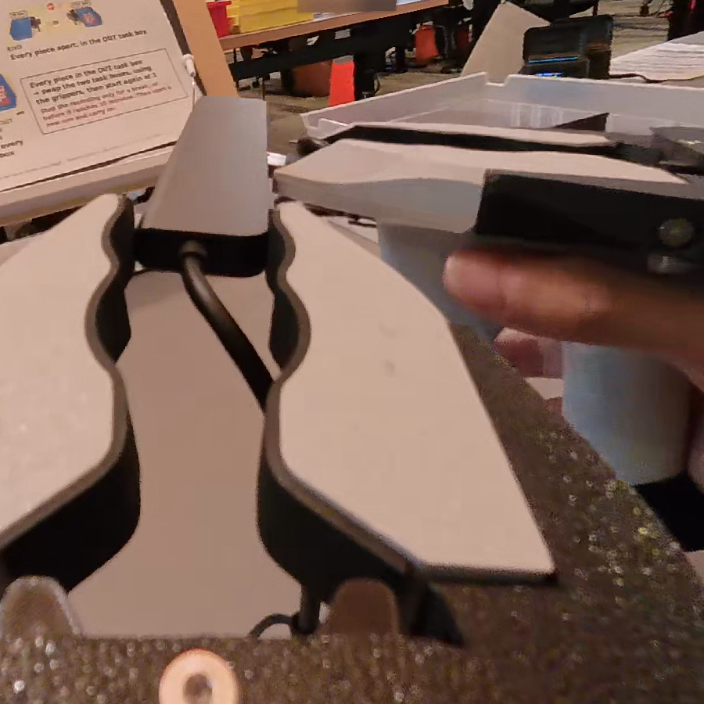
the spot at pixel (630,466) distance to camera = 20.1 cm.
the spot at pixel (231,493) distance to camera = 30.5 cm.
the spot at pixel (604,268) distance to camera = 15.9 cm.
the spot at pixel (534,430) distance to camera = 8.5 cm.
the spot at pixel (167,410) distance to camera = 35.7 cm.
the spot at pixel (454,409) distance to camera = 8.5 cm.
